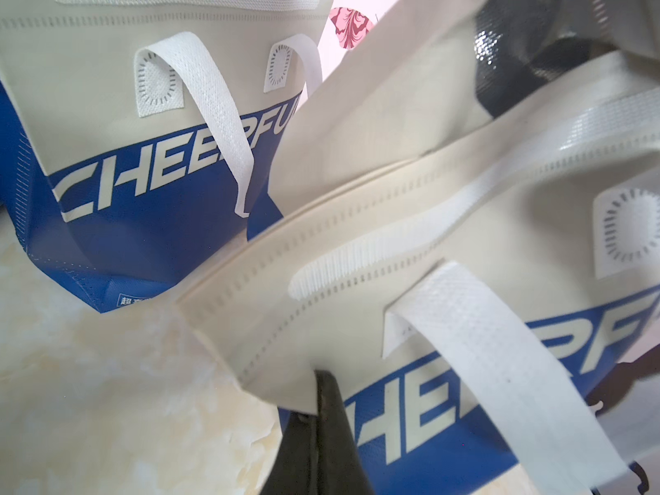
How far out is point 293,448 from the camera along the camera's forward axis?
0.216ft

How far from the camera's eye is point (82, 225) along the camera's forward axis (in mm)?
137

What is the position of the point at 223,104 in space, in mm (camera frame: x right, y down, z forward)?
(-53, -66, 131)

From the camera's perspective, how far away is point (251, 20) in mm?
139

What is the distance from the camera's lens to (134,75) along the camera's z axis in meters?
0.11

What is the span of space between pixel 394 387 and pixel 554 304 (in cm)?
5.9

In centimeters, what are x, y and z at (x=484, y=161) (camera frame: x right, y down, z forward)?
(4.2, -2.2, 7.9)

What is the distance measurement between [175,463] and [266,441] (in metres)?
0.07

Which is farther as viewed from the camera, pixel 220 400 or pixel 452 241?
pixel 220 400

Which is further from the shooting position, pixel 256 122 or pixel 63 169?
pixel 256 122

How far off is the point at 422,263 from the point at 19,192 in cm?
23.7

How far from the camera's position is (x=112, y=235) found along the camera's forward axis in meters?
0.16

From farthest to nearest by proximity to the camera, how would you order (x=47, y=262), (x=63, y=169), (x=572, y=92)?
(x=47, y=262) → (x=63, y=169) → (x=572, y=92)

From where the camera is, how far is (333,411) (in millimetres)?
77

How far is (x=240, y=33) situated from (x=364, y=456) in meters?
0.19

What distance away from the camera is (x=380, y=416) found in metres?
0.10

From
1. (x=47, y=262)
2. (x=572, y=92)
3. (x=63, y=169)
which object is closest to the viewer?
(x=572, y=92)

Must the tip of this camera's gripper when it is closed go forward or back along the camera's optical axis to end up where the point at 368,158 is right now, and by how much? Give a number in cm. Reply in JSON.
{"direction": "back", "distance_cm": 1.8}

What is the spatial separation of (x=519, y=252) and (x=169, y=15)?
0.507 feet

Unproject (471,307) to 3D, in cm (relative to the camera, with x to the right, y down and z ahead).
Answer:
(4.1, 1.6, 8.4)

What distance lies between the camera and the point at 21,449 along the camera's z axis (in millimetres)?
176

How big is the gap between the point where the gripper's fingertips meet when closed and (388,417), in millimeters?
30

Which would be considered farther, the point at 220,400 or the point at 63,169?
the point at 220,400

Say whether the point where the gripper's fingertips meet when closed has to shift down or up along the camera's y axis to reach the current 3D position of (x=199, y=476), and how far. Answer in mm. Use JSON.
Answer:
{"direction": "down", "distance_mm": 118}

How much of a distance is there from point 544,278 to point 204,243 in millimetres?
249

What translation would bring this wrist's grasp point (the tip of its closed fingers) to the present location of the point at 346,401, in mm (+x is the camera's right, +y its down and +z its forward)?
(11, 1, -2)

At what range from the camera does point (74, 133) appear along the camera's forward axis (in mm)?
107
